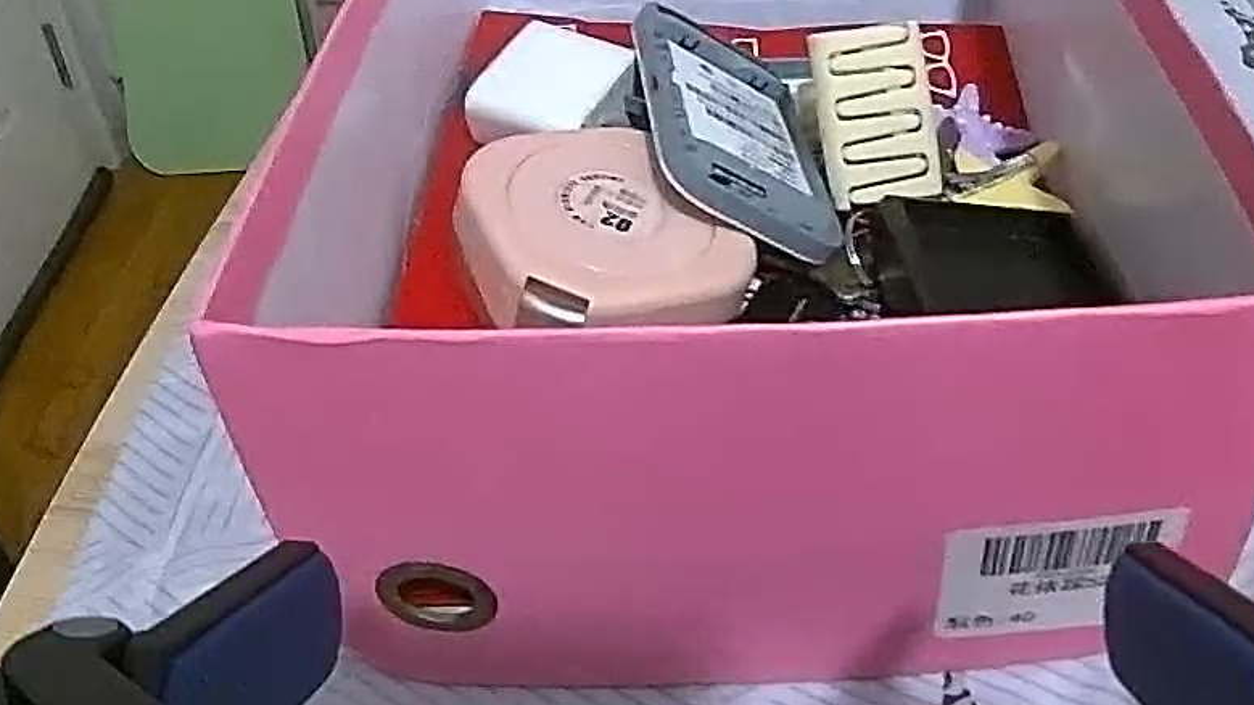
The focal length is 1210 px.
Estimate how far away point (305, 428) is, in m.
0.211
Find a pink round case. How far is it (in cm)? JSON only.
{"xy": [596, 230], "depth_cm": 31.7}
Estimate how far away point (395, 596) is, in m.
0.244
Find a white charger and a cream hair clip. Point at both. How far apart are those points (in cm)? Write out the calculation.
White charger: pixel (532, 78), depth ≈ 37.0 cm
Cream hair clip: pixel (876, 108), depth ≈ 35.2 cm
Difference in the image plane ≈ 10.6 cm
Depth difference = 37.0 - 35.2 = 1.8 cm
Straight-line distance = sqrt(difference in the image plane^2 + depth difference^2) = sqrt(10.6^2 + 1.8^2) = 10.8 cm
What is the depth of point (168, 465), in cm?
32.7
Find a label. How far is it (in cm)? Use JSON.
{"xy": [731, 126], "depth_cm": 34.7}
